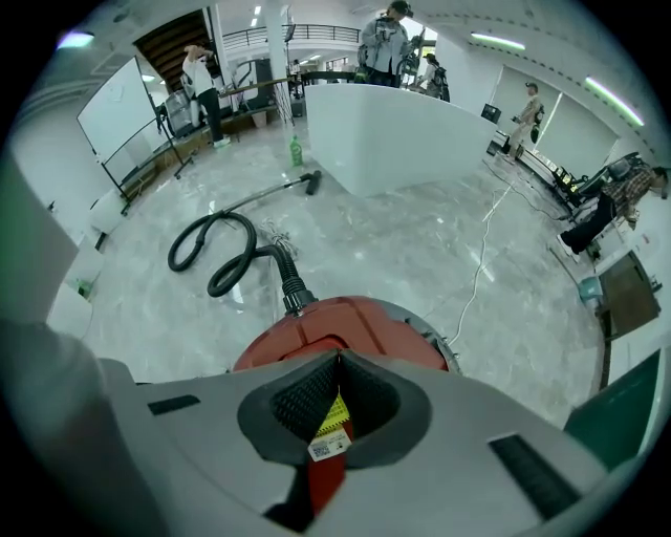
(1) What's the distance to the white counter at column 387, row 131 from the camera position? Use a full sentence.
Solution: From where the picture was taken, the white counter at column 387, row 131 is about 23.2 inches away.
(2) If I'm looking through this camera, how far away is point column 350, row 131? Use a full sentence.
Solution: The estimated depth of point column 350, row 131 from the camera is 24.6 inches.
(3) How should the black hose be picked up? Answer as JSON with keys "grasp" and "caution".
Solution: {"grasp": "close around the hose's ribbed tube", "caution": "lift gently so it doesn't kink or pull on the machine"}
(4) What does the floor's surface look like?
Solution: Shiny grey marble with veining
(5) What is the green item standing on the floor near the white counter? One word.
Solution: Bottle
(6) Camera-to-point column 435, row 184 range? Use a full sentence.
Solution: From where the picture was taken, point column 435, row 184 is about 39.8 inches away.
